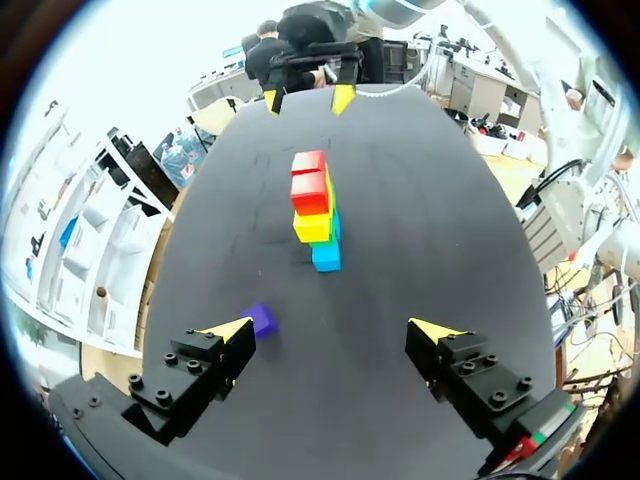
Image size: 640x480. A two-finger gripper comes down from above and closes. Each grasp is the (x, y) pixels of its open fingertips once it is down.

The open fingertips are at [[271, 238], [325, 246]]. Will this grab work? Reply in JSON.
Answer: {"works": false, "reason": "misses"}

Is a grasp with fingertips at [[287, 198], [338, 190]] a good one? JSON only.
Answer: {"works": true}

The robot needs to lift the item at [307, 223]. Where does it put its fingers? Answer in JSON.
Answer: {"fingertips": [[287, 199], [339, 194]]}

